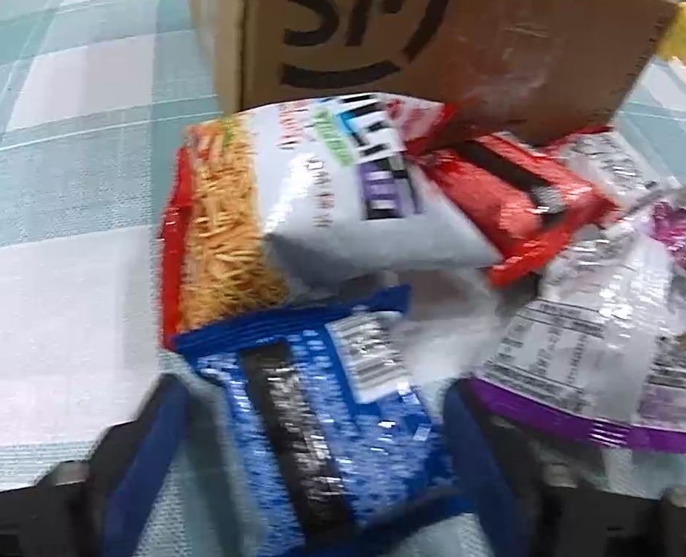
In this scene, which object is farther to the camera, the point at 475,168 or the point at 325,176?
the point at 475,168

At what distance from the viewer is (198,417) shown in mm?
122

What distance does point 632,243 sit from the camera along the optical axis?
120 mm

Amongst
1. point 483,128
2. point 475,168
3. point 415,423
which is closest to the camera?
point 415,423

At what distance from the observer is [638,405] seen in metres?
0.104

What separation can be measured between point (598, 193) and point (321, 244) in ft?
0.327

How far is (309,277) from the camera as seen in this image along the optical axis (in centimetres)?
11.3

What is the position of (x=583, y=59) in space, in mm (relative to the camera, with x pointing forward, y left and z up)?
(158, -104, 92)

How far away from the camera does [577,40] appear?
0.482 ft

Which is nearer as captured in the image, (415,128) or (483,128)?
(415,128)

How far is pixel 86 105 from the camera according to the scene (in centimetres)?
18.3

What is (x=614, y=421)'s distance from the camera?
0.106 metres

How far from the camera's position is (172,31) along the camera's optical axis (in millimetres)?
224

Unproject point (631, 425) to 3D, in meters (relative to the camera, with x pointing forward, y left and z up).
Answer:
(0.105, -0.082, -0.042)

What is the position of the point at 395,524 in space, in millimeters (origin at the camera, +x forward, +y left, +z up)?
(98, -14, -60)

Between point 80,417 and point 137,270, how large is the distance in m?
0.054

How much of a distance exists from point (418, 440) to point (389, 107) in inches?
3.50

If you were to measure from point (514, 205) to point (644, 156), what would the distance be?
0.598ft

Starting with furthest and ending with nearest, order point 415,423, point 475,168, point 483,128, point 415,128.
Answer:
point 483,128, point 475,168, point 415,128, point 415,423

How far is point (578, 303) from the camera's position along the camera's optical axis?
11.7 cm

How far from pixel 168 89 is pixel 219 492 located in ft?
0.588

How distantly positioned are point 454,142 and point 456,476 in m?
0.131

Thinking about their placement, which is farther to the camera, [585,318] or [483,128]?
[483,128]
